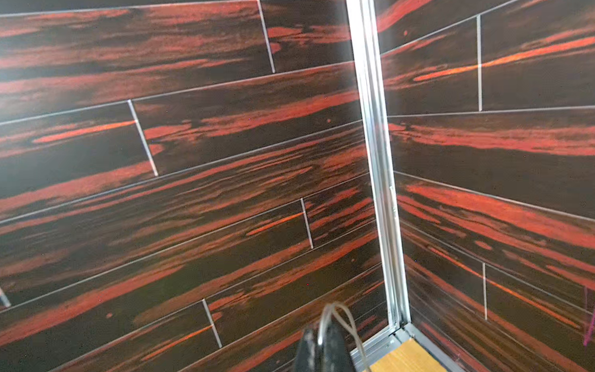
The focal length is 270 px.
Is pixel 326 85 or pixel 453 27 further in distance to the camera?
pixel 326 85

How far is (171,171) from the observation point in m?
0.464

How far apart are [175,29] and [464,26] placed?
426 millimetres

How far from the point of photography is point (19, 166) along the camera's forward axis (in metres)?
0.396

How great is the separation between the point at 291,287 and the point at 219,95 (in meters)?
0.389

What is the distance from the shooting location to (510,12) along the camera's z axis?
29.3cm

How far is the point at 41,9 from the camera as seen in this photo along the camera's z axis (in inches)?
14.92

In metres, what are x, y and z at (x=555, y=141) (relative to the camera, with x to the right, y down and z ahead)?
(0.295, -0.047, 0.283)

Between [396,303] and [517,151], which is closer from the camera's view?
[517,151]

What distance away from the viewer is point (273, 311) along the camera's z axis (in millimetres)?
579

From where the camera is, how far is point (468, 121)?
38.0 cm

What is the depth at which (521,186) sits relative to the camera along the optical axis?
331mm

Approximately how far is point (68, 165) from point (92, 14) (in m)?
0.201

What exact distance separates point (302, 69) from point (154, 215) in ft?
1.188

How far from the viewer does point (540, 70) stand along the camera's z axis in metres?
0.280

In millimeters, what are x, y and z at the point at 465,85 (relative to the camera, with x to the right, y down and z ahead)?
(243, -135, 369)

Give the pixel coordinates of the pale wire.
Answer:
(333, 312)

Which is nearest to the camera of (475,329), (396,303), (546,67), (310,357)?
(310,357)
